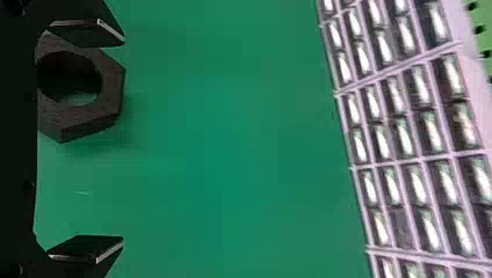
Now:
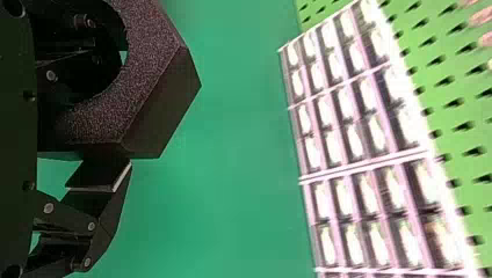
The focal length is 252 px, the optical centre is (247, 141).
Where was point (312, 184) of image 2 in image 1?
[344, 96]
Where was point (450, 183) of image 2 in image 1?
[491, 80]
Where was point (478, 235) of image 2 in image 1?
out of view
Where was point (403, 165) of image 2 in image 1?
[431, 62]
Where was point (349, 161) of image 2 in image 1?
[379, 68]
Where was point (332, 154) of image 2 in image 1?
[363, 65]
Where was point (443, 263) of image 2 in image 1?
[464, 146]
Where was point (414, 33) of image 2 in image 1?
out of view
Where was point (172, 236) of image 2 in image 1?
[226, 132]
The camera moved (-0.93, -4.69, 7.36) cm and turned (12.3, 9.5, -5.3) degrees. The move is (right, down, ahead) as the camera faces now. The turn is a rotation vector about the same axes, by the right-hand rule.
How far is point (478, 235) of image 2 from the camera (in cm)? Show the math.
Match in image 1: out of view, so can't triangulate
Depth ≈ 42.8 cm
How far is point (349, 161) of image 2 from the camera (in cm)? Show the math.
Match in image 1: (379, 68)
Lens distortion: small
With the camera's turn undone = (379, 68) rotated by (-12.3, -9.5, 5.3) degrees = (329, 136)
Disparity in y = 136 − 161 = -25 px
Pixels from centre = 136 − 141 = -5 px
Depth = (focal length × move down − pixels from centre × move ahead) ÷ disparity = (252 × (-4.69) − (-5) × 7.36) ÷ (-25) = (-1181.88 − (-36.8)) ÷ (-25) = -1145.08 ÷ (-25) = 45.8 cm
